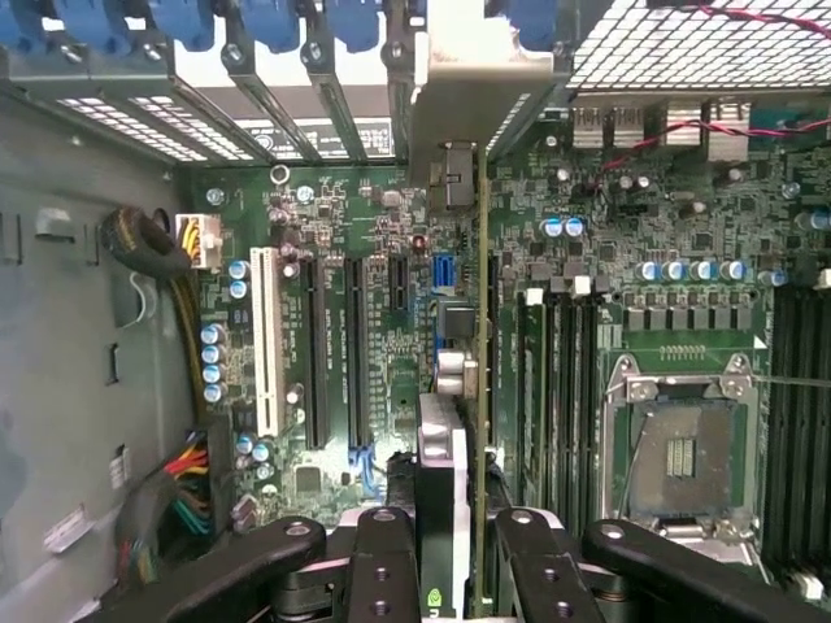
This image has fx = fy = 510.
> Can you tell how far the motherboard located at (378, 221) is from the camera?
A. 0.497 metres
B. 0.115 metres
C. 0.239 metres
C.
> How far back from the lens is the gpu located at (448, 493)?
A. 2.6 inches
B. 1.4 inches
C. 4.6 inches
C.
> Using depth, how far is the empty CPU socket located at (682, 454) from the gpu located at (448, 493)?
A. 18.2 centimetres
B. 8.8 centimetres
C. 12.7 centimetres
A.
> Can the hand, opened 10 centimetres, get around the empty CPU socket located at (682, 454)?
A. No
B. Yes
B.
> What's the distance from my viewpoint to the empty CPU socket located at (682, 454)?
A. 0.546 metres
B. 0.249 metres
B.
